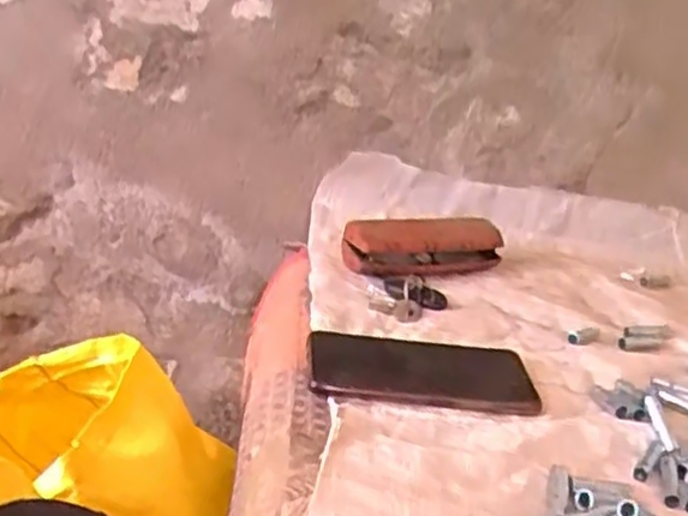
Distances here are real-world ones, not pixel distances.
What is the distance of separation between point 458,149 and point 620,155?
0.635 ft

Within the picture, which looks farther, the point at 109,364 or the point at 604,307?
the point at 604,307

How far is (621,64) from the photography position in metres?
0.828

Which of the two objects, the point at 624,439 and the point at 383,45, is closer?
the point at 624,439

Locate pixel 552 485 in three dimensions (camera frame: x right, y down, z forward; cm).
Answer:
(12.8, 13.9, 48.1)

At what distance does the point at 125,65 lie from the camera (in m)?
0.757

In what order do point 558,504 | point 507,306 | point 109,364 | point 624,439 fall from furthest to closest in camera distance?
point 507,306, point 109,364, point 624,439, point 558,504

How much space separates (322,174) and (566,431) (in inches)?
15.00

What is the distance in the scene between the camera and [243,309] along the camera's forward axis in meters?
0.864

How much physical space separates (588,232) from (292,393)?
1.500 feet

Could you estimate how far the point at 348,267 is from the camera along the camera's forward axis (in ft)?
2.424

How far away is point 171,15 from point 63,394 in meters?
0.362

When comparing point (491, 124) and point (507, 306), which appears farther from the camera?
point (491, 124)

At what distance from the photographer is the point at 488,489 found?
1.526 feet

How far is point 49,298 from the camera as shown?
2.848 feet

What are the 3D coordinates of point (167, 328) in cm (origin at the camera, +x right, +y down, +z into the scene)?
(-20.0, 8.0, 89.3)

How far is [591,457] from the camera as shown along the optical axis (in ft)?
1.721

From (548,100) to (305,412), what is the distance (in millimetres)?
398

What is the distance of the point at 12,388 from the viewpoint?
25.76 inches

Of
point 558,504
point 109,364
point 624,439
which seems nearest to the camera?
point 558,504

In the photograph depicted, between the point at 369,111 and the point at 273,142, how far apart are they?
10.3 cm

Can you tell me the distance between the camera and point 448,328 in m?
0.668

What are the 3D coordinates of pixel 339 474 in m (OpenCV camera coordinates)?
(-0.003, 0.118, 0.429)
